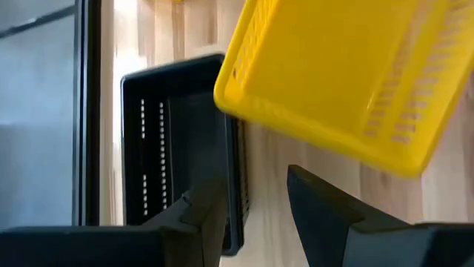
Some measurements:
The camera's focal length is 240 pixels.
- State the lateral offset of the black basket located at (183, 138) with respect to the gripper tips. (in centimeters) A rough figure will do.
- Left by 7 cm.
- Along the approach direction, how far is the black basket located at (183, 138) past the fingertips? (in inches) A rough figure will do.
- 6 in.
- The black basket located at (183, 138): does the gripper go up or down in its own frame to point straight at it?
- Down.
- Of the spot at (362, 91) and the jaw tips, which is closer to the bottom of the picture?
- The jaw tips.
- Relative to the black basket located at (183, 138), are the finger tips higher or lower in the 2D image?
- Lower.
